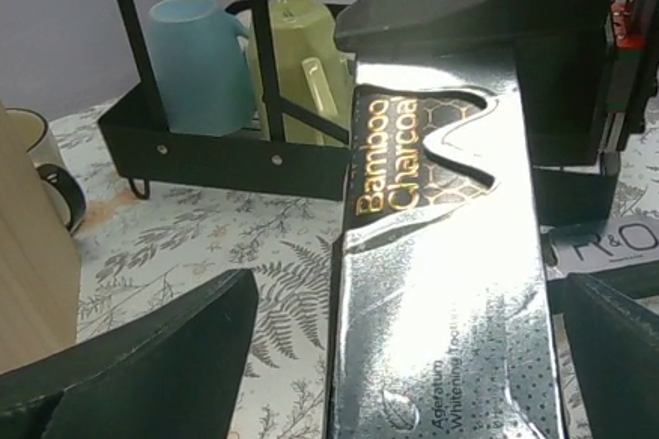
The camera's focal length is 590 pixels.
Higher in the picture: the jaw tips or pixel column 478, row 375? the jaw tips
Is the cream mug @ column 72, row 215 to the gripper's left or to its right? left
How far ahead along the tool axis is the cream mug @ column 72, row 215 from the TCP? 18.5 cm
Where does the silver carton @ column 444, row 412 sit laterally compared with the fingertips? right by 0.8 cm
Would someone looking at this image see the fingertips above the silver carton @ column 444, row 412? yes
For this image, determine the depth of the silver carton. 11.5 cm
